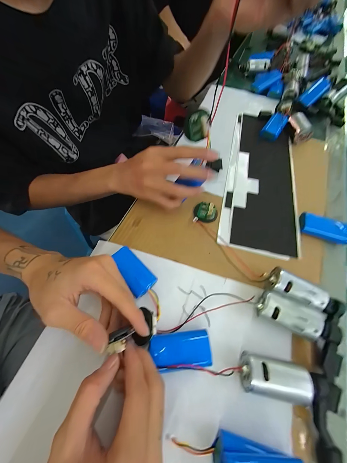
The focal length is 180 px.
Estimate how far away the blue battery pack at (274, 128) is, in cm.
39.6
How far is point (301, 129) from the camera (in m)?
0.367
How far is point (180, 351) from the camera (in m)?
0.193
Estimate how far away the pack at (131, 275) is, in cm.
24.6
